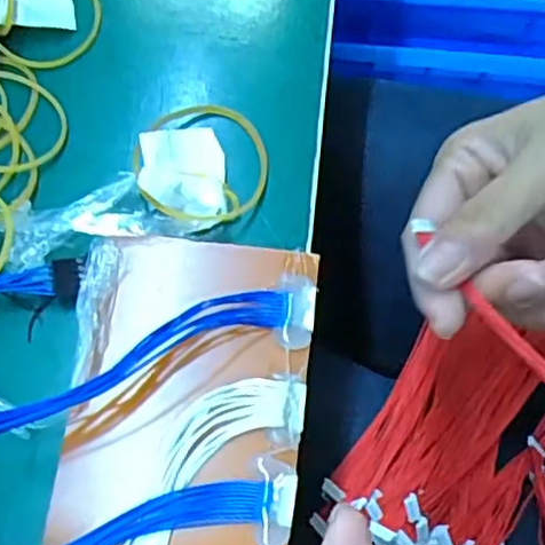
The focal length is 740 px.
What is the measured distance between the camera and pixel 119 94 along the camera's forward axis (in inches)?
11.10

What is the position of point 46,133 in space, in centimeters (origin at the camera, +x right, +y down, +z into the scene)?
(-8.2, -5.0, 27.3)

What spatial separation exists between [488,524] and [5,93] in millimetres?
264

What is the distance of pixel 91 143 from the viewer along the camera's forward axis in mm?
275

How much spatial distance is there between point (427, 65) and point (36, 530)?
529 mm

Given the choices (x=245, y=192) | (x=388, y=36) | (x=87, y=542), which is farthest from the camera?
(x=388, y=36)

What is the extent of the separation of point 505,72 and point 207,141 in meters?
0.455

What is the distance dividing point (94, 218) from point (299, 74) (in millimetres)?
99

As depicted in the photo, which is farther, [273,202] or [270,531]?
[273,202]

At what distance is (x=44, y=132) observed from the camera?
10.74 inches

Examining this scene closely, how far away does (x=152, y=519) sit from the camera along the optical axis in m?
0.214

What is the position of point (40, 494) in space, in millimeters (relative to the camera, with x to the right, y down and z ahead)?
(-76, 72, 236)

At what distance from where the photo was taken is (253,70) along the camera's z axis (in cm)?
28.9

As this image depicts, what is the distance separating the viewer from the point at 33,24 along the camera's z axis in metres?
0.284

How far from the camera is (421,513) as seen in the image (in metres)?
0.309

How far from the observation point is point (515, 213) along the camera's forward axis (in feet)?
0.891

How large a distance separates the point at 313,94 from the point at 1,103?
11.5 cm

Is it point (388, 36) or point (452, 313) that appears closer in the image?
point (452, 313)

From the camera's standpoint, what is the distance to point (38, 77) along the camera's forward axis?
0.282m

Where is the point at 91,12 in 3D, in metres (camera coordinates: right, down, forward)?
(-0.070, -0.099, 0.291)

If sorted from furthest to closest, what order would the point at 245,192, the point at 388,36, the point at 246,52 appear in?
1. the point at 388,36
2. the point at 246,52
3. the point at 245,192

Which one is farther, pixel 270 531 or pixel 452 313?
pixel 452 313
